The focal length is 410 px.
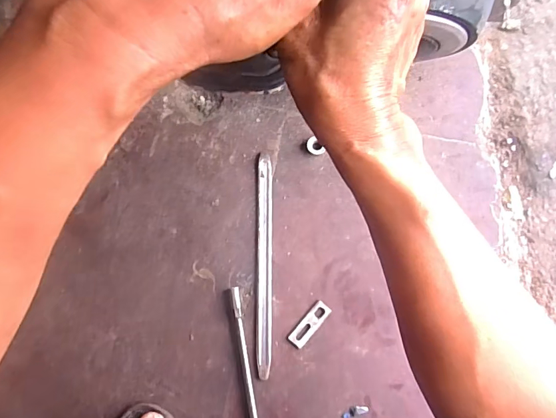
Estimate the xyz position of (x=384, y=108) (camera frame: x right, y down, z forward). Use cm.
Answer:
(5.5, -5.1, 21.2)

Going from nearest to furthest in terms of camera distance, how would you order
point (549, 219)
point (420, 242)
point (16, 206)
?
point (16, 206), point (420, 242), point (549, 219)

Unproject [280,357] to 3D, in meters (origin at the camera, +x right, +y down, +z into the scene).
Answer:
(0.004, 0.188, 0.522)

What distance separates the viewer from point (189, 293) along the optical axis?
541mm

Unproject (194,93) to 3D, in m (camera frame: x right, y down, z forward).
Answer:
(-0.119, -0.164, 0.590)

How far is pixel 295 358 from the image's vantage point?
1.713 feet

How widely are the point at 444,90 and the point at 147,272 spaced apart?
1.554ft

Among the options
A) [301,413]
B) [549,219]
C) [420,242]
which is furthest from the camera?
[549,219]

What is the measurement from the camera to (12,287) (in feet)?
0.502

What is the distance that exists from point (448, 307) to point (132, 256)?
1.443 ft

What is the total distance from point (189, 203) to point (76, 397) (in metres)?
0.283

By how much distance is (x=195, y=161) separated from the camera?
56.9 cm

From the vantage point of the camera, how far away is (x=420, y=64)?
569 mm

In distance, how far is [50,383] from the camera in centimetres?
52.5

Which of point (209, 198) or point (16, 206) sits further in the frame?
point (209, 198)

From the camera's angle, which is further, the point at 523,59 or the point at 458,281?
the point at 523,59

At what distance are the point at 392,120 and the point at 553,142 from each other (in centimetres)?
49.3

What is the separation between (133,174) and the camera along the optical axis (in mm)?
567

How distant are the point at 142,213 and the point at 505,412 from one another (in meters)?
0.469

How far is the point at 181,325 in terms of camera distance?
1.750 ft

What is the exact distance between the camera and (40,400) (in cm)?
52.3

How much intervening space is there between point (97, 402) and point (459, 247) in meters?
0.493

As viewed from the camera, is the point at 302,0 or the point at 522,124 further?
the point at 522,124
